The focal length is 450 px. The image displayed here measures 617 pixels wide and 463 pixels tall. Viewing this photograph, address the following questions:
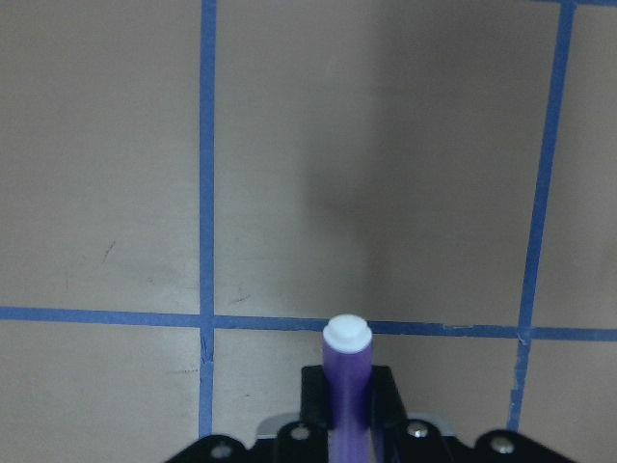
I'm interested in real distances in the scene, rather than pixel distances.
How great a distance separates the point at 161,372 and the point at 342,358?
0.240 metres

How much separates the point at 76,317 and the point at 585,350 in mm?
387

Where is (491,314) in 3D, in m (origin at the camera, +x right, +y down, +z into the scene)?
(0.136, 0.062, 0.338)

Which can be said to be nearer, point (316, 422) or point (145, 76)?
point (316, 422)

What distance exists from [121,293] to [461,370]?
26.2 cm

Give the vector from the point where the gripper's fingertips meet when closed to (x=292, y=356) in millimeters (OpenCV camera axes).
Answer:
(-26, 36, 179)

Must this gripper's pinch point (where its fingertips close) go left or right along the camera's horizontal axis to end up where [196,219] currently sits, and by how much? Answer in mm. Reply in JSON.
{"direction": "left", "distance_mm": 94}

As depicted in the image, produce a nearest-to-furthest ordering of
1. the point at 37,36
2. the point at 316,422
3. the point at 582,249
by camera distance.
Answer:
the point at 316,422 < the point at 37,36 < the point at 582,249

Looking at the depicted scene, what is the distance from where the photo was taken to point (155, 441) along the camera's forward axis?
347 millimetres

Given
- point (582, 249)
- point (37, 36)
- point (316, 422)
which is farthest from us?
point (582, 249)

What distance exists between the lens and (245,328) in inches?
13.14

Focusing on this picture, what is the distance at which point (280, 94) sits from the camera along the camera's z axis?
0.306 meters

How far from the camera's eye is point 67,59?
11.75 inches

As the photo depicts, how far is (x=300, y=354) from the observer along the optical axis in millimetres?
339

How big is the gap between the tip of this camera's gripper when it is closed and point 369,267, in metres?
0.174

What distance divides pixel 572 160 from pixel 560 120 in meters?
0.030

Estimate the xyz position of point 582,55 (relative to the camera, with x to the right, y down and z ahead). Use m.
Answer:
(0.188, -0.123, 0.308)

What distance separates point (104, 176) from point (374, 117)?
0.193m

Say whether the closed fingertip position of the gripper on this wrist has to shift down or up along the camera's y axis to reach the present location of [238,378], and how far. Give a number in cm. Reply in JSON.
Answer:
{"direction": "down", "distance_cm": 5.3}

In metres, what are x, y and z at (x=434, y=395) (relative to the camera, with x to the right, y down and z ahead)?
(0.096, 0.127, 0.348)

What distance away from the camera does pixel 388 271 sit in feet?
1.082

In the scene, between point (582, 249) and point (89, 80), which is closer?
point (89, 80)

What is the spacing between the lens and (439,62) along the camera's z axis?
1.003 feet

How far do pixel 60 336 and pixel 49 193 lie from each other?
106 mm

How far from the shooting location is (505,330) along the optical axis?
0.341 metres

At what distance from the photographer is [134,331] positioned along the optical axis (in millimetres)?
332
